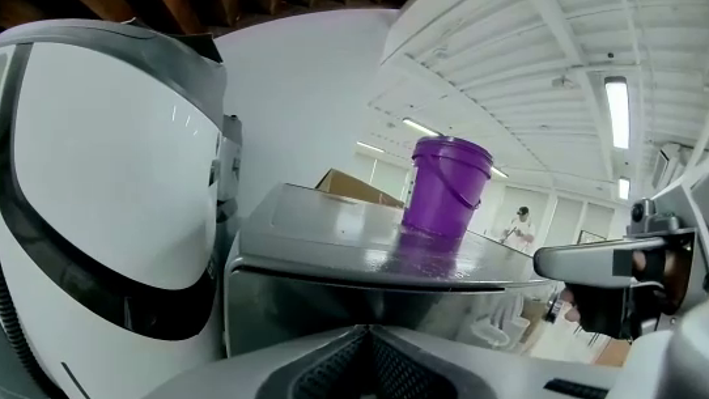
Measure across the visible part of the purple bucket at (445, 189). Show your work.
Physical size ≈ 13.5 cm
Edges: (413, 175), (479, 201)
Apparent size = √((479 − 413)² + (201 − 175)²) = 71 px
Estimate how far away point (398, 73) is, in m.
2.163
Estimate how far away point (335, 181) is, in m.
1.049
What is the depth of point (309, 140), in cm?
138.4
